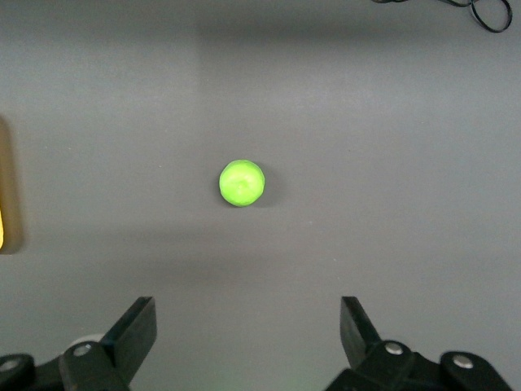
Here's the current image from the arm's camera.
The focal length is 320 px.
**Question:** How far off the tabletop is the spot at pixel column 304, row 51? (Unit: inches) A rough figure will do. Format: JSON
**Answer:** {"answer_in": 0}

